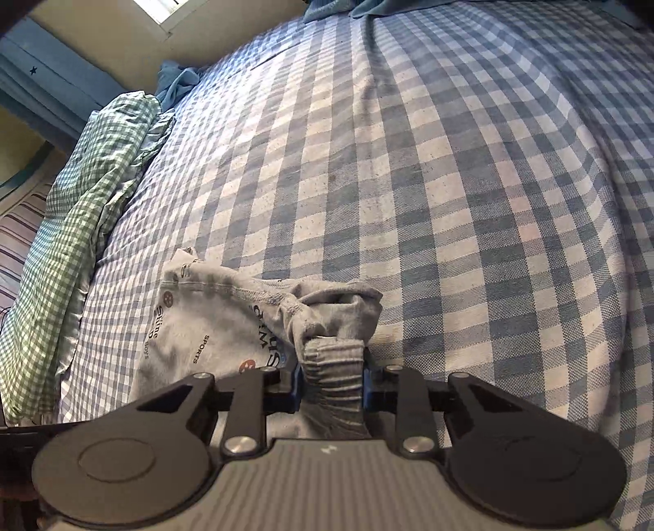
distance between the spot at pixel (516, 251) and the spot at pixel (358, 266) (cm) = 11.7
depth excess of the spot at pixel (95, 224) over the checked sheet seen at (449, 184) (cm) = 28.9
